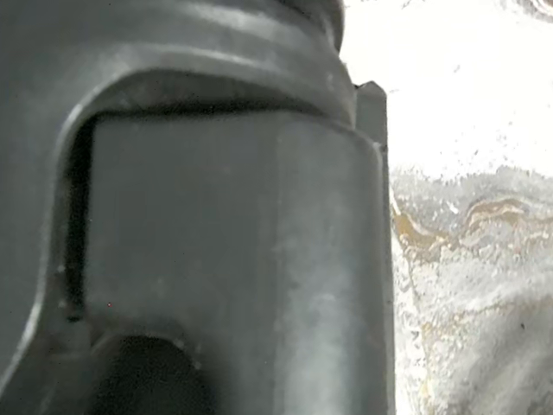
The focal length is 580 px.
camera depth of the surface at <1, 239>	6.8 centimeters
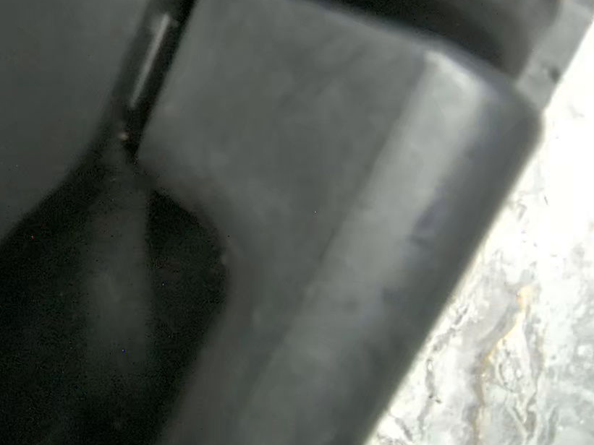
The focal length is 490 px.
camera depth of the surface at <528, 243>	24.9 centimeters
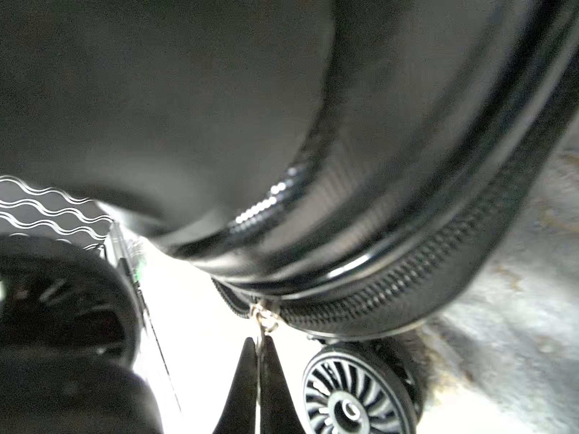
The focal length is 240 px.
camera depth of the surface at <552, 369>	11.5 centimeters
